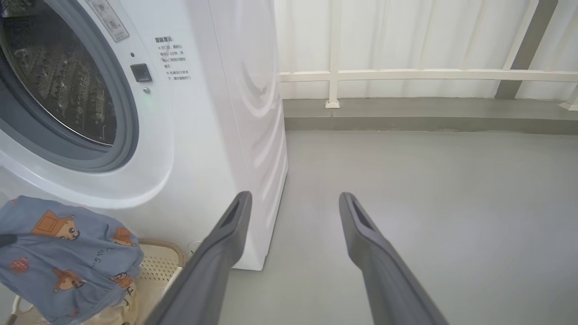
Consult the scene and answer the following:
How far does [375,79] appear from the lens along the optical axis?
106.4 centimetres

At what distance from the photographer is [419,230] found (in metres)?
0.609

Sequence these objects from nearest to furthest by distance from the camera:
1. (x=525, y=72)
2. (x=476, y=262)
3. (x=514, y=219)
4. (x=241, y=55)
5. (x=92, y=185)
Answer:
1. (x=241, y=55)
2. (x=92, y=185)
3. (x=476, y=262)
4. (x=514, y=219)
5. (x=525, y=72)

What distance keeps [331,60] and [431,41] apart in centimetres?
43.5

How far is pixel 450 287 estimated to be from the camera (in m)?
0.482

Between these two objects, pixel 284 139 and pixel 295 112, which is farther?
pixel 295 112

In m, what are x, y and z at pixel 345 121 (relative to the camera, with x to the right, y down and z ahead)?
(0.276, -0.290, 1.082)

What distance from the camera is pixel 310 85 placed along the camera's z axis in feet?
3.944

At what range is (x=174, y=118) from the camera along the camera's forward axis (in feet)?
0.978

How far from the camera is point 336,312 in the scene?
463 millimetres

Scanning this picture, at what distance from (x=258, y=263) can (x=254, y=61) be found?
429 mm

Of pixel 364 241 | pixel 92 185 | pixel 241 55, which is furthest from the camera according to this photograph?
pixel 92 185

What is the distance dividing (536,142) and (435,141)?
16.24 inches

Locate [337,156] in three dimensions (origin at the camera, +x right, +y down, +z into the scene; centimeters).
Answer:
(20.6, -10.0, 93.5)

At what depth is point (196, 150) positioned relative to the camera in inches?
12.76

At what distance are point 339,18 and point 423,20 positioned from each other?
35.9 cm

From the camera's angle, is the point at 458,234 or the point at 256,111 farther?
the point at 458,234

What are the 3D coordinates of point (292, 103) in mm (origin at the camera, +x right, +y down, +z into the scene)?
(22, -444, 1272)

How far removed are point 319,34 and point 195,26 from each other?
1000 mm

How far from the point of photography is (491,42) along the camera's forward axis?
0.899m

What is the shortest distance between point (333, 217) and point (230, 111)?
46.4cm

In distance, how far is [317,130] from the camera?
1.132 metres

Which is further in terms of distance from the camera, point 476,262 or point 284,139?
point 284,139
